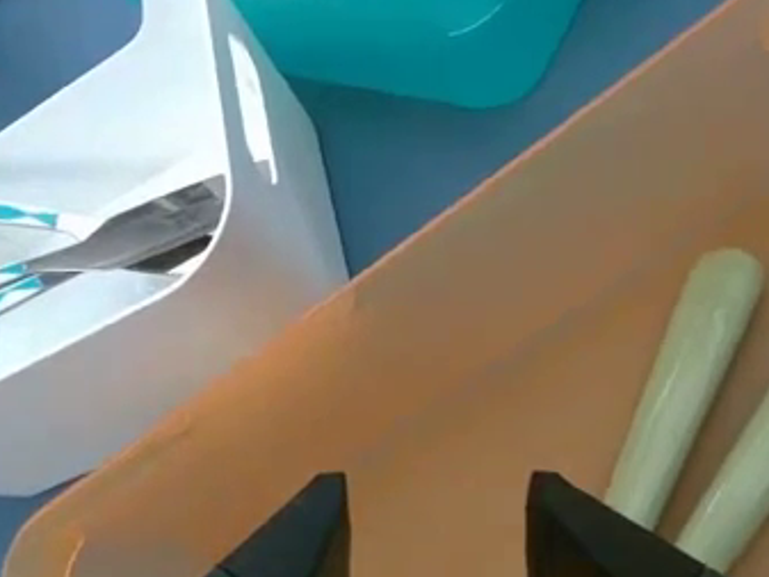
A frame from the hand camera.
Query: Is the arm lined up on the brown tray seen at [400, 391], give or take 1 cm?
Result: no
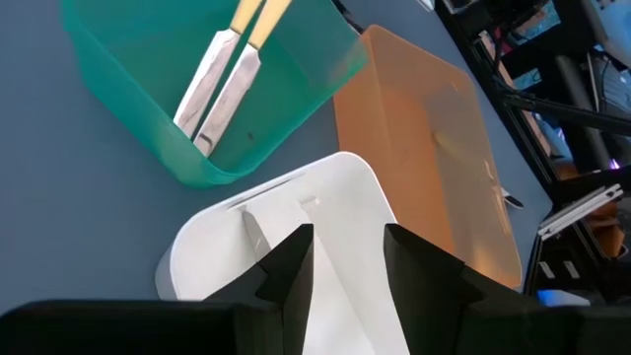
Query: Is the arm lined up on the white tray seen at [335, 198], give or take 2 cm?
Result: no
